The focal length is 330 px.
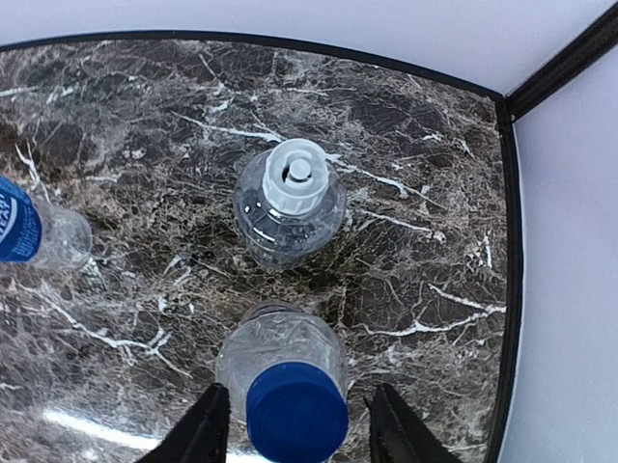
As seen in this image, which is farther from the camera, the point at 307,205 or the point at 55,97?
the point at 55,97

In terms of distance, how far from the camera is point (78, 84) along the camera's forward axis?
0.336 meters

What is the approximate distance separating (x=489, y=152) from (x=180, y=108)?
1.288 feet

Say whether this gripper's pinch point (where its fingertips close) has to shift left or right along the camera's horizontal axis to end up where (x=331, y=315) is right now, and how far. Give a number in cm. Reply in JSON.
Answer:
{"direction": "right", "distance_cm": 3.1}

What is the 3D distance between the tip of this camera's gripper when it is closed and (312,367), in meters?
0.011

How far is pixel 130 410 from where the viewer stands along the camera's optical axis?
0.277 m

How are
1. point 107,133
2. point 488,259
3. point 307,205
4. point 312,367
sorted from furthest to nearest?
point 488,259, point 107,133, point 307,205, point 312,367

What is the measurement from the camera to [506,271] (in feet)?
1.173

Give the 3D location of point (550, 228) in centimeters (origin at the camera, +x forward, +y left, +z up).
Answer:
(36.3, -34.3, 0.5)

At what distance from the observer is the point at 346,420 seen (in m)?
0.084

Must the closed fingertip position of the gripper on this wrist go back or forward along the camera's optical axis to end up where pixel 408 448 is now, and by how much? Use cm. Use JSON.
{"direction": "back", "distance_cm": 2.3}

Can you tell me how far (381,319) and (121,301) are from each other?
268 mm

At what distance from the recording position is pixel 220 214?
0.327 meters

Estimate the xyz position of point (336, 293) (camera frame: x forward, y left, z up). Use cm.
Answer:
(32.6, -3.7, -6.2)

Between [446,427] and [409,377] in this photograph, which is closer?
[446,427]

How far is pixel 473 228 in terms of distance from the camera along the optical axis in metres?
0.359

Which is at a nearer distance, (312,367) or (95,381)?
(312,367)

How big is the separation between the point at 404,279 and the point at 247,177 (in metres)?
0.218

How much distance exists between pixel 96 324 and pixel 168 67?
311 mm

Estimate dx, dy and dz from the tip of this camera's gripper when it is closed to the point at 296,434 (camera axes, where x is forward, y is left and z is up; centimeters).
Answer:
(-1.3, 0.1, -0.4)

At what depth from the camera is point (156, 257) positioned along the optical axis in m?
0.311

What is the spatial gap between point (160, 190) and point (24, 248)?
158mm

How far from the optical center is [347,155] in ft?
1.166

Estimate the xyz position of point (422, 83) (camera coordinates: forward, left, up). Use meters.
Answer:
(0.390, -0.163, 0.198)

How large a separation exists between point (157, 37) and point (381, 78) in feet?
0.993

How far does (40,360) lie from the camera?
0.271 meters

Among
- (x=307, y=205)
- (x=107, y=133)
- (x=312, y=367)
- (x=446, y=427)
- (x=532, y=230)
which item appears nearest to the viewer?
(x=446, y=427)
